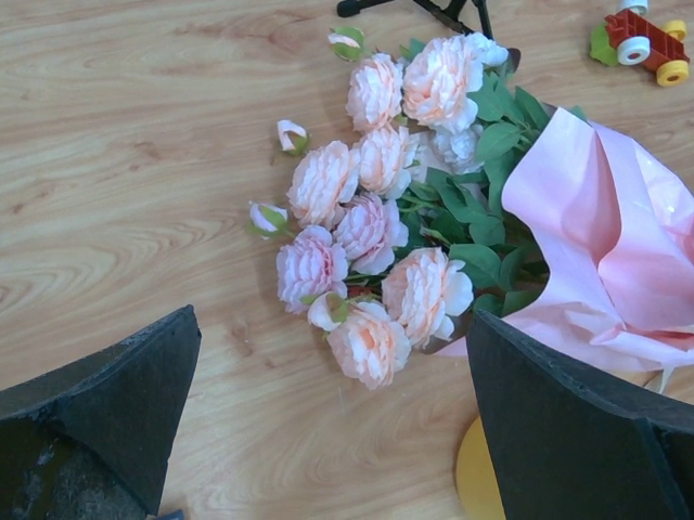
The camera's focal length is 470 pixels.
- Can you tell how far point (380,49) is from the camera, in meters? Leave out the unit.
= 0.463
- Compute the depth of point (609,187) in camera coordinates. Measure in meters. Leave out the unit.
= 0.389
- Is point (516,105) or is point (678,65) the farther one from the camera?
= point (678,65)
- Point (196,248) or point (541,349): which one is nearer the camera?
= point (541,349)
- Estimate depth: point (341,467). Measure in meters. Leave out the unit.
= 0.376
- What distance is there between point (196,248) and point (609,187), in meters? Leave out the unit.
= 0.347
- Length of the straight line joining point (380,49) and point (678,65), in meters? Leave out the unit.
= 0.305
